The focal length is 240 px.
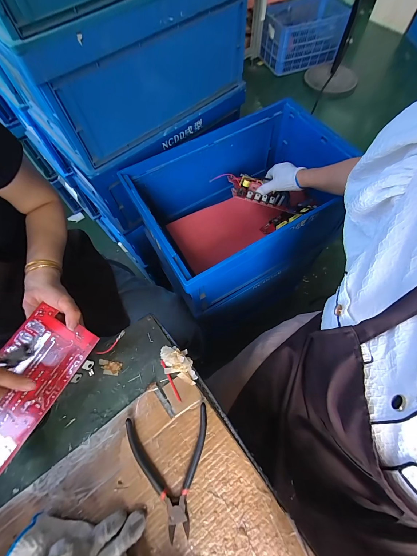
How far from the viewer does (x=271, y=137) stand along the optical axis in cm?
74.3

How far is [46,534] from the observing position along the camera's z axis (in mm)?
274

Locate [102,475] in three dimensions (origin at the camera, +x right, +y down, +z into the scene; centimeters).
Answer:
(-14.4, 26.7, 33.0)

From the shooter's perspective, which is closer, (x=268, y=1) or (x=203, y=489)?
(x=203, y=489)

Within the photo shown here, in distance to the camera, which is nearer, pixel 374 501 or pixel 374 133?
pixel 374 501

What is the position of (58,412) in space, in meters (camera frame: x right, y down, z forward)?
(-0.226, 0.201, 0.365)

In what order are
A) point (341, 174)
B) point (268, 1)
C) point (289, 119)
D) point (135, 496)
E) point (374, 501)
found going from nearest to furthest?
point (135, 496) → point (374, 501) → point (341, 174) → point (289, 119) → point (268, 1)

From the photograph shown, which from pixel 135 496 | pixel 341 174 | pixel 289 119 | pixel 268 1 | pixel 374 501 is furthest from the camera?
pixel 268 1

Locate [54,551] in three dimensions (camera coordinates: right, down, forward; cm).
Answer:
(-16.6, 29.4, 26.1)

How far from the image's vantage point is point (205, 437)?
345mm

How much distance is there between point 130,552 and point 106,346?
0.254 metres

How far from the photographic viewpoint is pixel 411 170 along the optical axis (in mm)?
226

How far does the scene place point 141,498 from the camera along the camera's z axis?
0.318 meters

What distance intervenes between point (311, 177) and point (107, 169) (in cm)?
48.9

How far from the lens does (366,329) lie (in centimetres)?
24.6

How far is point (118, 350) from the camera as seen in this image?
15.84 inches

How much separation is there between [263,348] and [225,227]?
38.6 centimetres

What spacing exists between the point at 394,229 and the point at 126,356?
0.396 meters

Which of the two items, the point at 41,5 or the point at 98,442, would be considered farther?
the point at 41,5

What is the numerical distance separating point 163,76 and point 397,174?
1.994ft

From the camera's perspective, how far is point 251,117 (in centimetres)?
65.7

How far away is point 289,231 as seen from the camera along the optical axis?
524 millimetres

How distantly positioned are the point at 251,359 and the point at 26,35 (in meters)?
0.702
